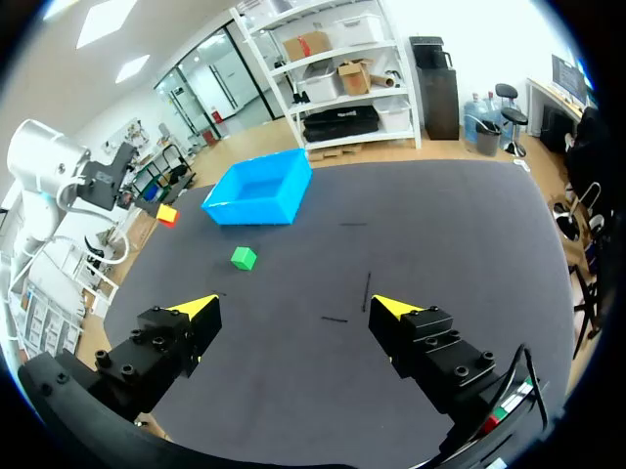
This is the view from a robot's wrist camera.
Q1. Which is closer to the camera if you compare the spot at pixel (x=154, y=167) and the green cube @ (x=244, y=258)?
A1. The green cube @ (x=244, y=258), it seems.

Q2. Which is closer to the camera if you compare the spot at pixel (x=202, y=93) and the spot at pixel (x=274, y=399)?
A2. The spot at pixel (x=274, y=399), it seems.

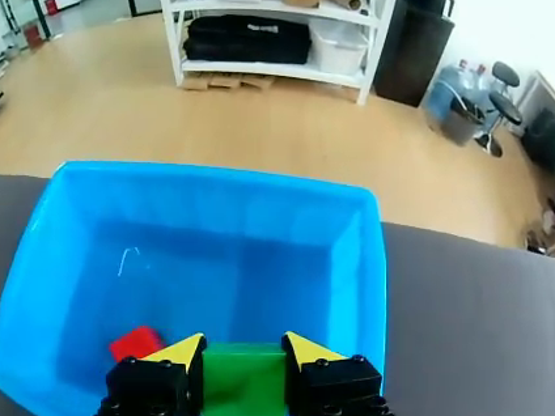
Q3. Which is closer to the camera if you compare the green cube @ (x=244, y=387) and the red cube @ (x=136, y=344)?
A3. The green cube, it seems.

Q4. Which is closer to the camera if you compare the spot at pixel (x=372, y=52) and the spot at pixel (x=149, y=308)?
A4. The spot at pixel (x=149, y=308), it seems.

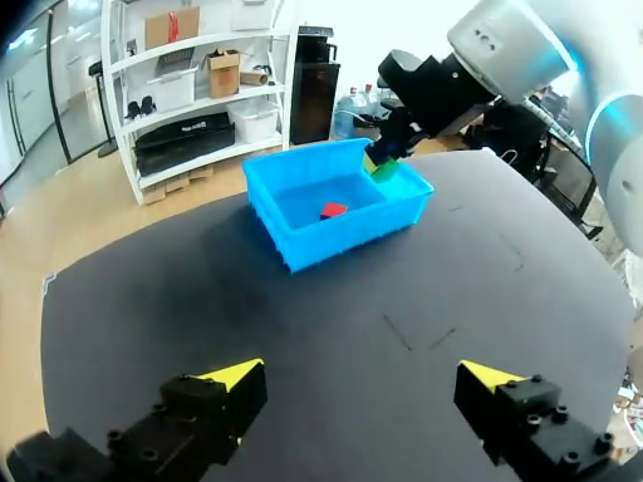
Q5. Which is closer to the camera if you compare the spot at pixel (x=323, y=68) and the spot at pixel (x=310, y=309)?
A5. The spot at pixel (x=310, y=309), it seems.

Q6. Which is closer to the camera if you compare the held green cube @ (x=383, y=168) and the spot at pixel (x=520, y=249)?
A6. The held green cube @ (x=383, y=168), it seems.

